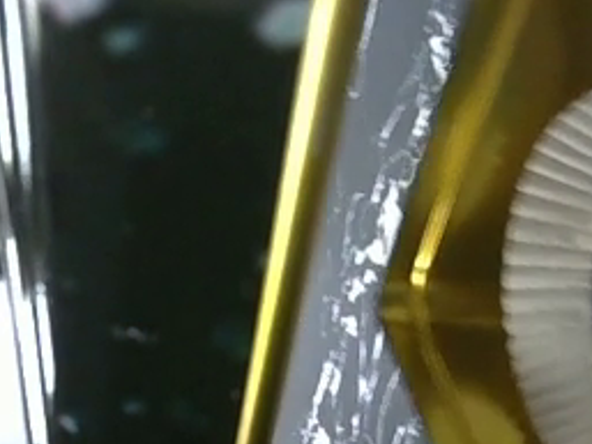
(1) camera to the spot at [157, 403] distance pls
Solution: 6.0 cm.
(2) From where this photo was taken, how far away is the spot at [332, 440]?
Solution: 48.1 cm.
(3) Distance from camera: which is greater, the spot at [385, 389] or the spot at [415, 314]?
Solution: The spot at [385, 389].
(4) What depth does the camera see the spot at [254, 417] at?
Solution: 6.2 cm.
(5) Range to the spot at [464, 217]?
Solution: 25.4 cm.
